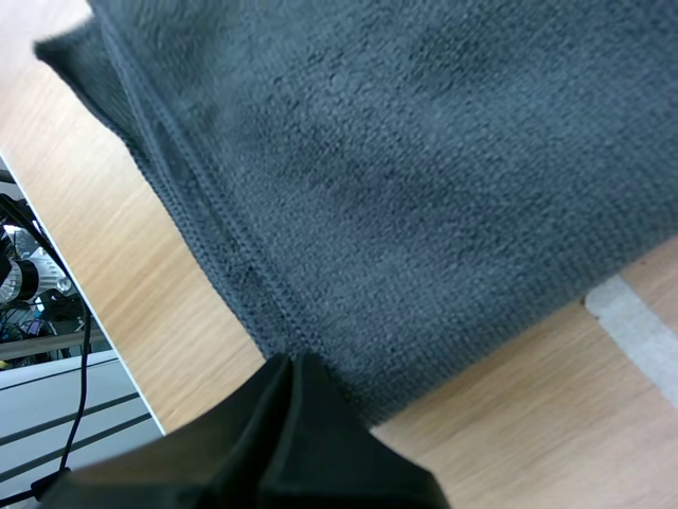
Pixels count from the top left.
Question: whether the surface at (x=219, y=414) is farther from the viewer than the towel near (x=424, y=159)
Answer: Nope

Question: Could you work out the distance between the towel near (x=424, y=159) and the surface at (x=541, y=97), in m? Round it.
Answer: 0.03 m

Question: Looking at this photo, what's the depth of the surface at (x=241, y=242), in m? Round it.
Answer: 0.12 m

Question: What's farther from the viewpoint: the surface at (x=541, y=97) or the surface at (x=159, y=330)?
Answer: The surface at (x=159, y=330)

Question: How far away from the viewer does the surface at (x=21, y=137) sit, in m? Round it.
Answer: 0.19 m

